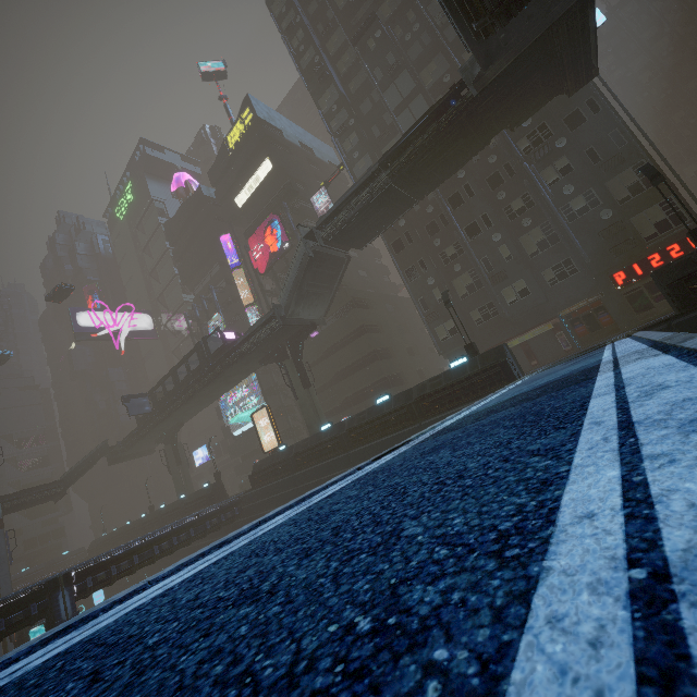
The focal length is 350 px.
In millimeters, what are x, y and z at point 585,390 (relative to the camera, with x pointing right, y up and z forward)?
(2456, -435, 3613)

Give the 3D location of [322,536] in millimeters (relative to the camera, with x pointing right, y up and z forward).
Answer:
(-158, -1157, 2146)

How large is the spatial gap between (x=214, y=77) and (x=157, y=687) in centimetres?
6607

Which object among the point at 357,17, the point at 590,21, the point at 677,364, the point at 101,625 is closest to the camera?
the point at 101,625

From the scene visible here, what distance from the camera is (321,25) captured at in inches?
1485

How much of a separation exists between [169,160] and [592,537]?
92654 millimetres

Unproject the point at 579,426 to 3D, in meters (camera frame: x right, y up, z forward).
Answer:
(1.43, -0.48, 2.15)

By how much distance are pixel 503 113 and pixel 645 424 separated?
24.6 m

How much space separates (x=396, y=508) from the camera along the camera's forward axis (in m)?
2.06

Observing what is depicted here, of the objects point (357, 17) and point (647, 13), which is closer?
point (357, 17)

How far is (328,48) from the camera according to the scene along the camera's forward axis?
37.3 metres

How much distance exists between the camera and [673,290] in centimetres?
1382

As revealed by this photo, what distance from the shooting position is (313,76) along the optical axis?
36688 mm

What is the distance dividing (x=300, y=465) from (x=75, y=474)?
3501 cm

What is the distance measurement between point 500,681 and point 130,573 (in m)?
31.6

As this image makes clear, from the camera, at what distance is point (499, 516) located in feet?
4.23

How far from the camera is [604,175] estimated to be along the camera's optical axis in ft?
77.6

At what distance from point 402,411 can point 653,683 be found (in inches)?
842

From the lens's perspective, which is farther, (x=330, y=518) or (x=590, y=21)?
(x=590, y=21)

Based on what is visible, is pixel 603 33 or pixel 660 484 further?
pixel 603 33

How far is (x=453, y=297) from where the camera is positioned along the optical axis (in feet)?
97.9

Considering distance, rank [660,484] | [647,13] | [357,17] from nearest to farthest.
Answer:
1. [660,484]
2. [357,17]
3. [647,13]

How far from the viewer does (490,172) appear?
28000 mm
